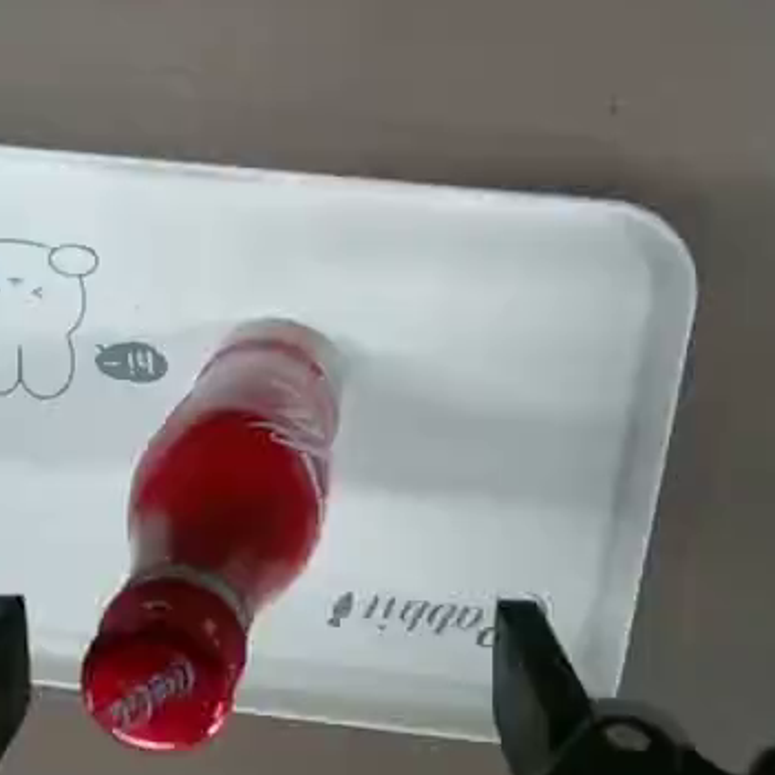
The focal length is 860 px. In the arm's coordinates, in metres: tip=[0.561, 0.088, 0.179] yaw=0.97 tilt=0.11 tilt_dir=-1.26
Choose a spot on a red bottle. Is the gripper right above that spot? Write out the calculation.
Red bottle: at (230, 475)
Spot straight below the gripper: (293, 504)
Gap right in the image ≈ -0.014 m
Gap up in the image ≈ 0.008 m
Image right, in the arm's axes = (cos(yaw), sin(yaw)) = (cos(0.97), sin(0.97)) = (0.565, 0.825)
Image up, in the arm's axes = (-sin(yaw), cos(yaw)) = (-0.825, 0.565)
Move = gap right × image right + gap up × image up = -0.014 × (0.565, 0.825) + 0.008 × (-0.825, 0.565) = (-0.015, -0.007) m
New position = tip + move = (0.561, 0.088) + (-0.015, -0.007) = (0.546, 0.081) m
Length of the move = √((-0.015)² + (-0.007)²) = 0.017 m
Lined up (within 0.02 m)? 0.017 < 0.02, so yes
